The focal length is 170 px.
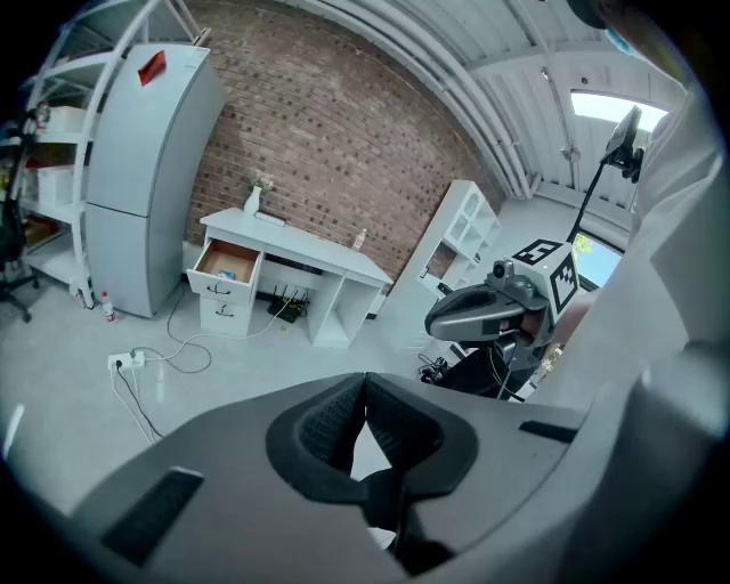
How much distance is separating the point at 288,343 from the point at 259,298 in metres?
0.63

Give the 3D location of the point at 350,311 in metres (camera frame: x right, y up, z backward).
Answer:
(-0.140, -0.219, -1.684)

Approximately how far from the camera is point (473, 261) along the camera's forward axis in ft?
7.80

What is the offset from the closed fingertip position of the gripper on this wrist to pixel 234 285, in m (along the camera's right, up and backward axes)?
(-0.658, 0.074, -0.629)

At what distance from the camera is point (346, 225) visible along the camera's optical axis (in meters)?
1.66

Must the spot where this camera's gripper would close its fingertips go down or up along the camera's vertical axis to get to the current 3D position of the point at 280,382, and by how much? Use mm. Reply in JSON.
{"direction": "down", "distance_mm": 585}

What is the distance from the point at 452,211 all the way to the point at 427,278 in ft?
2.96

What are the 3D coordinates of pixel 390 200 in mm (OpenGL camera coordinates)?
(274, 958, -1705)

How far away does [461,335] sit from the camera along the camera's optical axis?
0.16m

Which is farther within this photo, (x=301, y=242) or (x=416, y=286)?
(x=416, y=286)

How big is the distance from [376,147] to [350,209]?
65.7cm

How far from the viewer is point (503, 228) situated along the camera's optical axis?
2.51m

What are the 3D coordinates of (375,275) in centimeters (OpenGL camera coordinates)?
(8.5, 11.2, -133.3)

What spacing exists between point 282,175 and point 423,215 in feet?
5.31

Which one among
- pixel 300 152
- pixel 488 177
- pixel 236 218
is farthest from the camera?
pixel 488 177

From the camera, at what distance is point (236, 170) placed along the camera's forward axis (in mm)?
1006

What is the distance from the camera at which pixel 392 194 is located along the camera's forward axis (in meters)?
1.68

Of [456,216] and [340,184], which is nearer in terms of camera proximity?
[340,184]

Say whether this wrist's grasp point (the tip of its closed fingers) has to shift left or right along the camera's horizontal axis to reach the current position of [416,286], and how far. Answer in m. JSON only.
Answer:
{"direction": "right", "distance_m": 0.605}

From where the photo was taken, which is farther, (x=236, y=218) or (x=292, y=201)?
(x=292, y=201)

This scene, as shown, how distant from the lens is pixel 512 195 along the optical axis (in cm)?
233.0

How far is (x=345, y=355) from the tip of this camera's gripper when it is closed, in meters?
1.56

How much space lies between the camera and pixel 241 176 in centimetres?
104.6

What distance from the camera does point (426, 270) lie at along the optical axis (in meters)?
2.07

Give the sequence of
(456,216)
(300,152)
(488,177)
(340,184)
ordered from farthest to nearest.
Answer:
(488,177) → (456,216) → (340,184) → (300,152)

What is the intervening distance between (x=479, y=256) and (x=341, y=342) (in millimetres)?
2503

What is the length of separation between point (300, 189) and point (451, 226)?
5.270 feet
